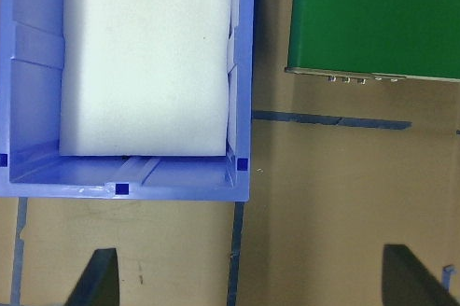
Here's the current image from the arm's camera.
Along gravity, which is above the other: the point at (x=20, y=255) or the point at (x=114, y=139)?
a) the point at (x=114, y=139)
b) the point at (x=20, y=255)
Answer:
a
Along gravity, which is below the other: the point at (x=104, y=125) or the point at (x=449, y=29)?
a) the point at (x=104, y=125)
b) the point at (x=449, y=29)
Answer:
a
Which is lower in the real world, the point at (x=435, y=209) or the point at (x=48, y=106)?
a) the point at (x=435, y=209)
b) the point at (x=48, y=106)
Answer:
a
